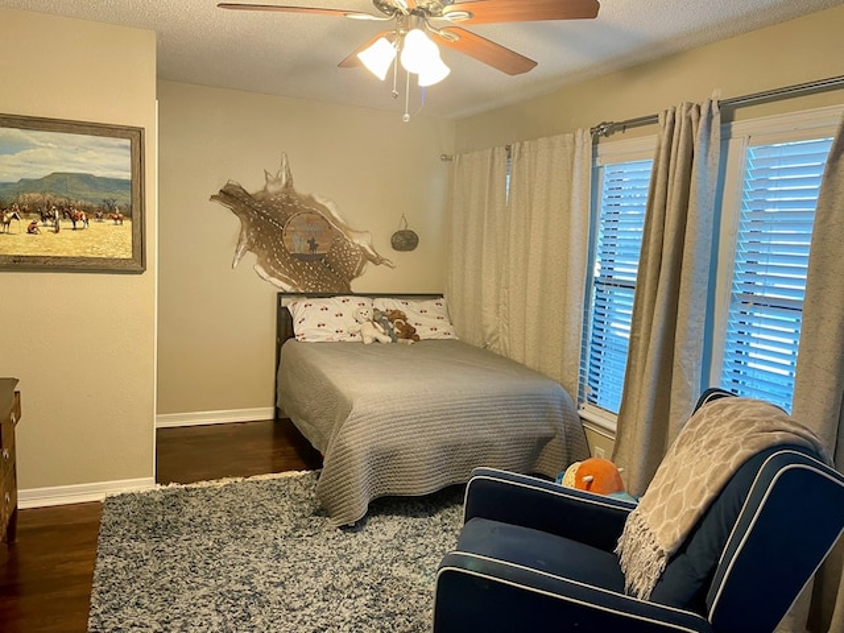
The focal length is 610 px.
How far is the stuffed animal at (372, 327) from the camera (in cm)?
436.3
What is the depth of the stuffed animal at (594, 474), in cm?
272.9
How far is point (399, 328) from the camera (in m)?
4.410
